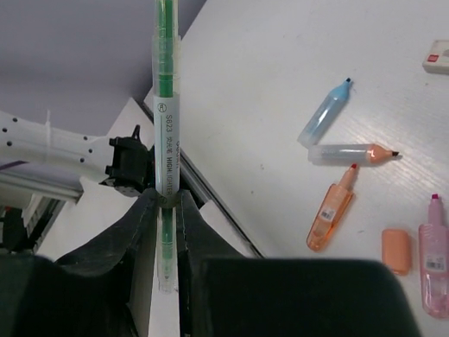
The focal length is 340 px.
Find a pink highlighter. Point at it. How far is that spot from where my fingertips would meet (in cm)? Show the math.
Where the fingertips would meet: at (166, 197), depth: about 14.9 cm
Pink highlighter: at (433, 251), depth: about 31.6 cm
Forward = object depth - fingertip depth = 31.6 - 14.9 = 16.7 cm
Right of the fingertips: about 24.5 cm
Down from the fingertips: about 7.2 cm
Distance = sqrt(forward^2 + right^2 + down^2) = sqrt(16.7^2 + 24.5^2 + 7.2^2) = 30.5 cm
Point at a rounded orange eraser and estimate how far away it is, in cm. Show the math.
Pixel: (395, 249)
Opposite edges: (397, 229), (397, 274)
Apparent size = 274 - 229 = 45 px
True size: about 4.4 cm
Depth = focal length * true size / apparent size = 340 * 4.4 / 45 = 33.2 cm
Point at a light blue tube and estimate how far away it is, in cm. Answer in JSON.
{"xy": [325, 114], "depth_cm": 44.4}
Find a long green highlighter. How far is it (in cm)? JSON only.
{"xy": [165, 114], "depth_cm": 12.3}
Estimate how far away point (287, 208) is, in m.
0.46
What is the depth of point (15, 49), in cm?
67.6
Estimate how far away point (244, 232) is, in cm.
49.5
